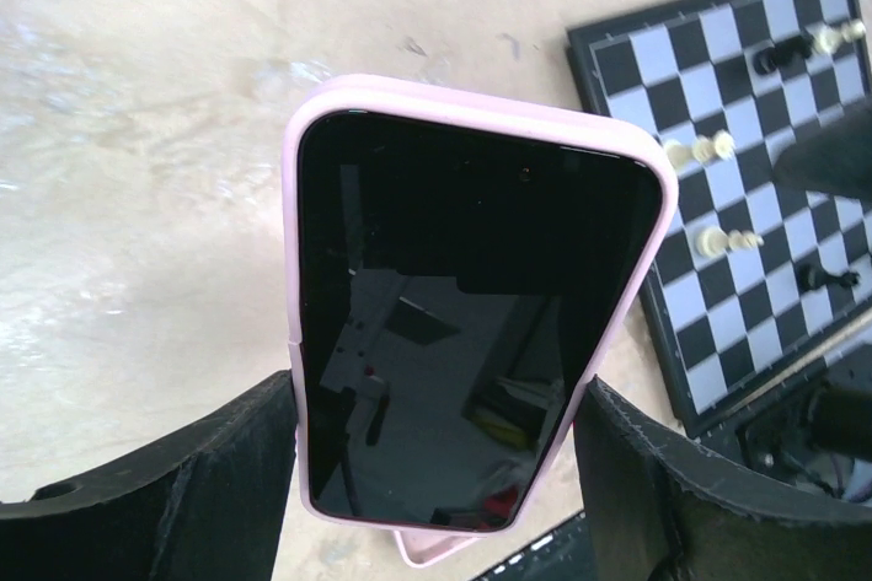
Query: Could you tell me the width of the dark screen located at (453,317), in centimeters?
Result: About 6.7 centimeters.
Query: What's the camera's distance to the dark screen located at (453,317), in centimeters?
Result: Looks like 11.7 centimeters.
